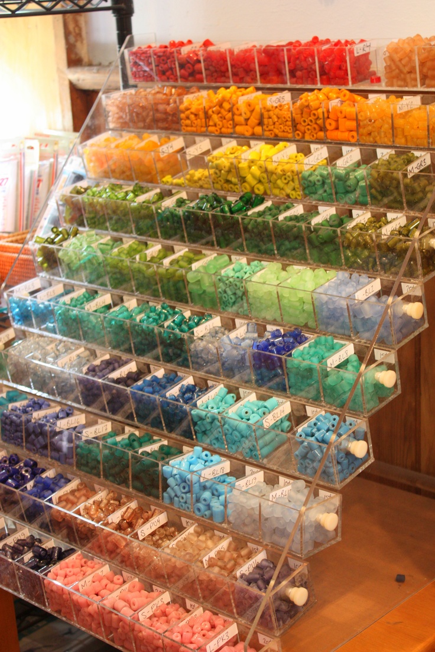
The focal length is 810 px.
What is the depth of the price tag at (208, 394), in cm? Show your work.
Endpoints: (196, 405), (223, 384)
Real span ≈ 10.4 cm
Span in the image = √((223 - 196)² + (405 - 384)²) = 34 px
Depth = focal length × real span / span in the image = 810 × 10.4 / 34 = 247.8 cm
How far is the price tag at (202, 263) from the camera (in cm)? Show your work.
Endpoints: (191, 268), (217, 255)
Real span ≈ 9.9 cm
Span in the image = √((217 - 191)² + (268 - 255)²) = 29 px
Depth = focal length × real span / span in the image = 810 × 9.9 / 29 = 276.5 cm
